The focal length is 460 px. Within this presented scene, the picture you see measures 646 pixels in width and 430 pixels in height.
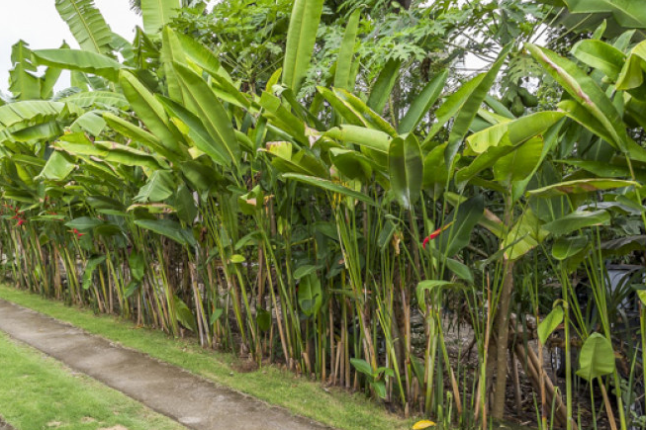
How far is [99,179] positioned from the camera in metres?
3.64

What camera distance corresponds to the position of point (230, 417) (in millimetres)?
2406

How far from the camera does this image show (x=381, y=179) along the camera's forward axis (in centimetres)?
222

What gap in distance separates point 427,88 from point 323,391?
5.96 feet

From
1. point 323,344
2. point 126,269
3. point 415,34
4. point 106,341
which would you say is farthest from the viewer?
point 126,269

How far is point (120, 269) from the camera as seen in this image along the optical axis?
4.50 m

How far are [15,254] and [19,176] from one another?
2525 millimetres

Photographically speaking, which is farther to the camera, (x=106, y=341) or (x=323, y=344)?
(x=106, y=341)

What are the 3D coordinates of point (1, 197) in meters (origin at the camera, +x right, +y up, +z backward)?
(-4.27, 0.24, -5.66)

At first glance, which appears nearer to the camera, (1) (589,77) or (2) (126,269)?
(1) (589,77)

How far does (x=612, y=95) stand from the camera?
1.85 metres

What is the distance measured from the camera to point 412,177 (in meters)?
2.04

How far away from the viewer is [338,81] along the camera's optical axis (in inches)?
102

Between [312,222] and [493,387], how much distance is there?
55.9 inches

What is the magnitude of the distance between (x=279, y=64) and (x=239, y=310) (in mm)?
1907

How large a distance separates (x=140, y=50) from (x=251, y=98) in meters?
0.94

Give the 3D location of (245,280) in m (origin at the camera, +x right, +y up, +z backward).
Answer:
(-0.61, -0.51, -3.50)

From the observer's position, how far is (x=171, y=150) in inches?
108

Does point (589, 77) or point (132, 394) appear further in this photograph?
point (132, 394)

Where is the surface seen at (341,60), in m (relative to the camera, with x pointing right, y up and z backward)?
(0.08, 0.82, -2.57)

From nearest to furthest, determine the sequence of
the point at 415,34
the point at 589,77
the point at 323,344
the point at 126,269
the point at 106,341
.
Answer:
the point at 589,77
the point at 415,34
the point at 323,344
the point at 106,341
the point at 126,269

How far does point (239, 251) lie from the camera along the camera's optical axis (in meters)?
3.27

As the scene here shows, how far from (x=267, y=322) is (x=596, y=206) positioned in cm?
206
